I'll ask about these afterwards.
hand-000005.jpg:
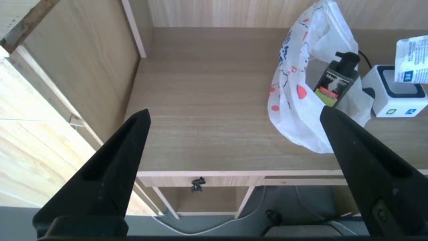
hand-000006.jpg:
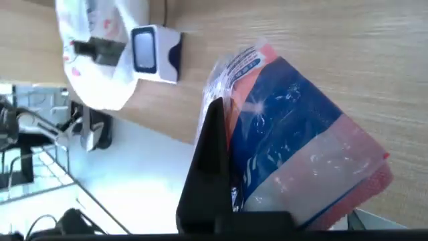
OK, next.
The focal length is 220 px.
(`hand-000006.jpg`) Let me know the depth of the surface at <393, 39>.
233 millimetres
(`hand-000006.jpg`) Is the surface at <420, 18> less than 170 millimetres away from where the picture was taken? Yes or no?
no
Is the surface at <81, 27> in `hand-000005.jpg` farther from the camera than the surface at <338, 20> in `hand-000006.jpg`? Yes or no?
yes
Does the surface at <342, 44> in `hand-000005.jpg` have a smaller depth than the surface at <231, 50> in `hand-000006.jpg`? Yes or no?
no
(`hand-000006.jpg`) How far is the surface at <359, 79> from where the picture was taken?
254 millimetres
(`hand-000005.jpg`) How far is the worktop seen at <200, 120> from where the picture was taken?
471 millimetres
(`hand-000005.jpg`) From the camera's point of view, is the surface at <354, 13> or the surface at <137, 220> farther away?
the surface at <137, 220>
